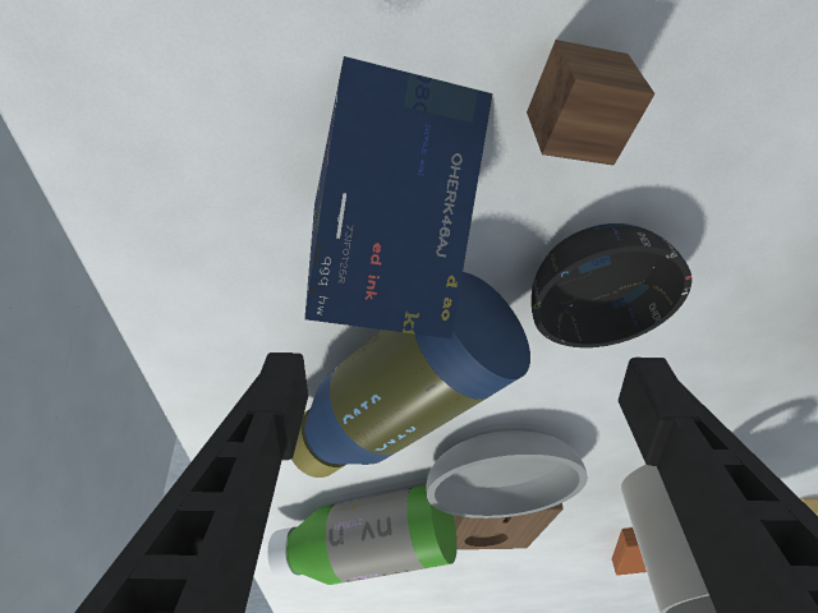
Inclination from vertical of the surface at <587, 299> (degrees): 90
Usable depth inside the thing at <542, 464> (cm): 1.6
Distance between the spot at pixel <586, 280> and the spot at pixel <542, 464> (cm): 15.7
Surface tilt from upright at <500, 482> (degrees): 88
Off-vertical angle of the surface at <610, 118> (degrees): 90
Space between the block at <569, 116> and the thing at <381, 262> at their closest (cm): 1.1
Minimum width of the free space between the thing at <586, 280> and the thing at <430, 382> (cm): 0.5
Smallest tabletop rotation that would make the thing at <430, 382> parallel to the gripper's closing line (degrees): 50
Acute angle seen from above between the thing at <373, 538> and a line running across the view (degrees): 22
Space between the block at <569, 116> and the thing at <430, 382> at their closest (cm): 5.8
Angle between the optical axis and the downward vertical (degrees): 50
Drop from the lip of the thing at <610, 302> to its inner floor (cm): 1.5
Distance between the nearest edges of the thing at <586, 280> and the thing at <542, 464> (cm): 8.6
